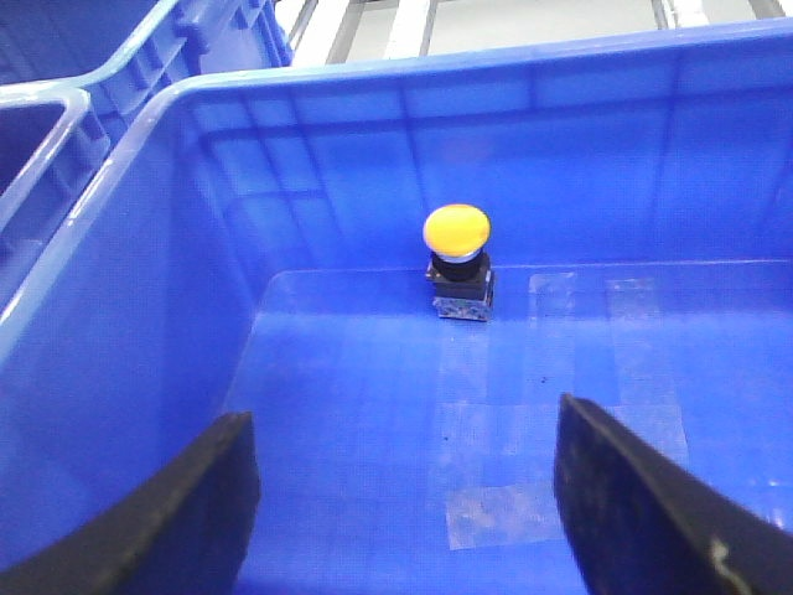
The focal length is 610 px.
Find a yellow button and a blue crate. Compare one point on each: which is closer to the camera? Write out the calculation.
Yellow button: at (455, 228), depth ≈ 35.4 cm
Blue crate: at (236, 267), depth ≈ 41.9 cm
Comparison: 35.4 < 41.9
Closer to the camera: yellow button
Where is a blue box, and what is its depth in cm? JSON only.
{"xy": [53, 139], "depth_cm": 34.7}
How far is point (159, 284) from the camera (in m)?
0.336
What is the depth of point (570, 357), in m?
0.377
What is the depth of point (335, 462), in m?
0.362
